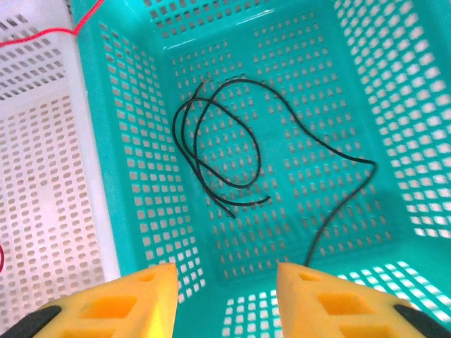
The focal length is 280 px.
(1) Need to align with the teal basket near column 361, row 67: what's my horizontal and vertical correction?
Solution: right 13.1 cm, then up 4.8 cm
(2) how much distance between gripper fingers and the white basket near column 52, row 195
Solution: 30.6 cm
(3) tcp to the teal basket near column 361, row 67 along the approach axis, how far
Solution: 21.4 cm
